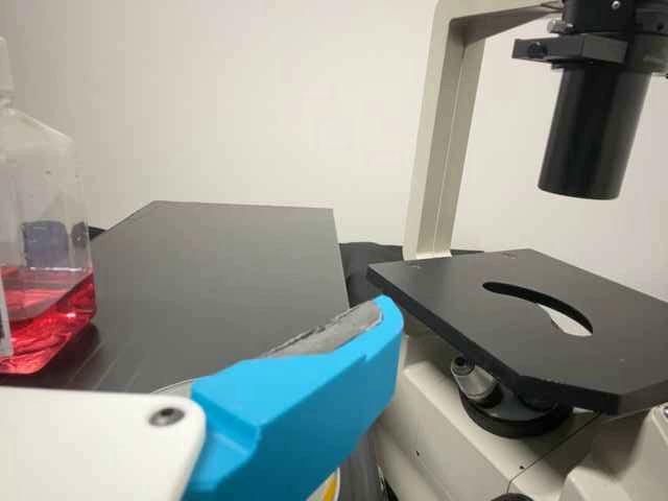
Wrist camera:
### Is the spot at (497, 169) at less than 70 cm from the camera?
no

### Give the depth of the spot at (88, 310) relative to the camera. Measure in centimetres. Number only.
29.5

### What distance is the spot at (248, 269) from the camera at? Measure in centimetres. Number only.
41.1

### Compared with the spot at (586, 280), is the spot at (211, 88) farther from the camera?
yes

### Which is farther out, the spot at (443, 350) or the spot at (606, 389)?
spot at (443, 350)

